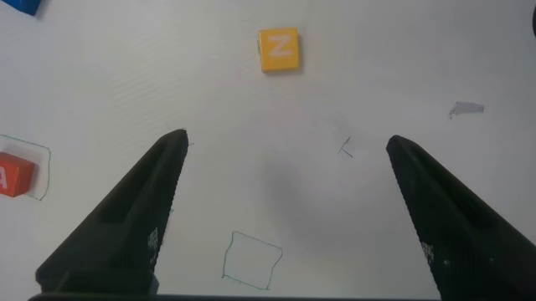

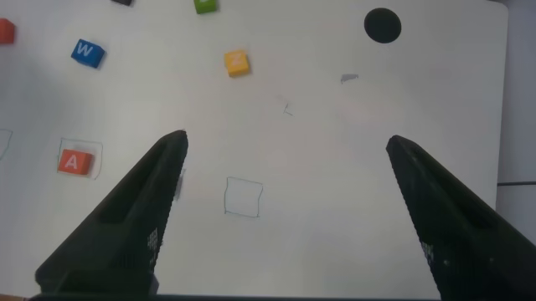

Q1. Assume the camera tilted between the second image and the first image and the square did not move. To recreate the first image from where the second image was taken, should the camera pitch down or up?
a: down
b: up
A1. b

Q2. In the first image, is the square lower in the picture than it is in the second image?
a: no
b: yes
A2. b

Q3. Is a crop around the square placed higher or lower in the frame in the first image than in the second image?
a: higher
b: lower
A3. b

